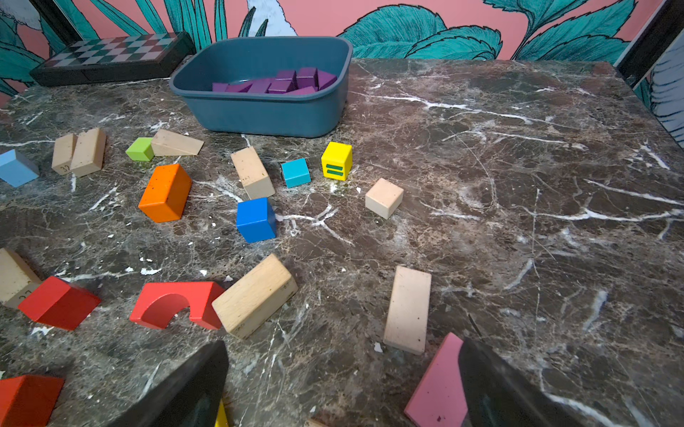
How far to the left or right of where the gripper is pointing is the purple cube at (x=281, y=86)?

Around 9 centimeters left.

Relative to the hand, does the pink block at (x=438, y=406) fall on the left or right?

The answer is right.

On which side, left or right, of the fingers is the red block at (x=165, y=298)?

The red block at (x=165, y=298)? left.

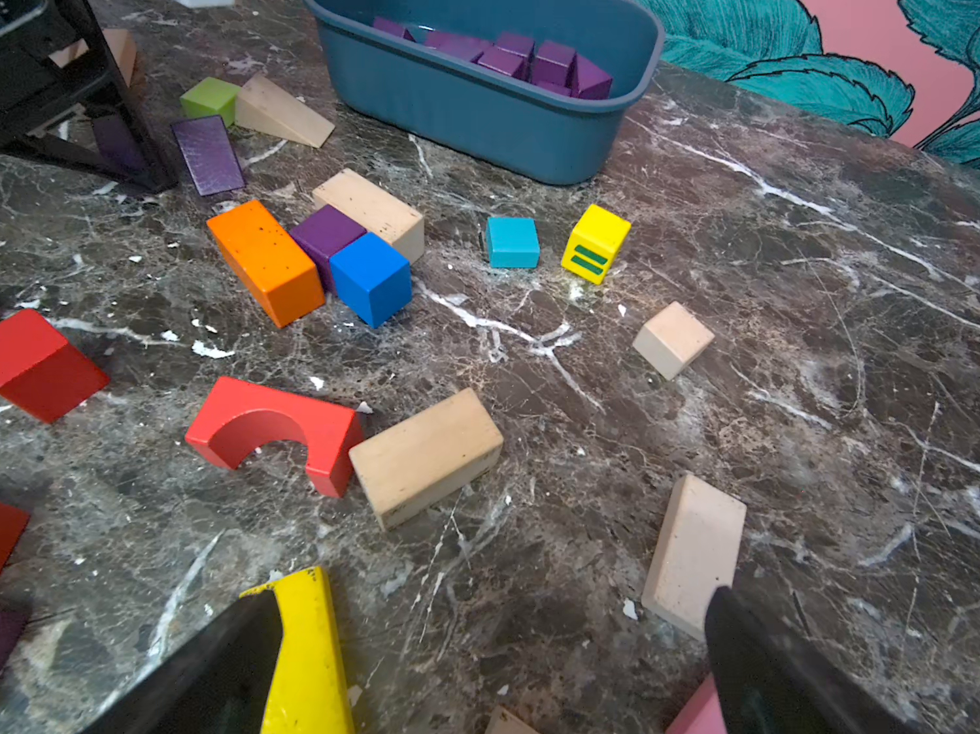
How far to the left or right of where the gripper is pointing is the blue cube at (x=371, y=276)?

Around 6 centimeters left.

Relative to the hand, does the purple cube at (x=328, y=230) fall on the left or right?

The answer is left.

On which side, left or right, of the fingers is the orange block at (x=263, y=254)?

The orange block at (x=263, y=254)? left.

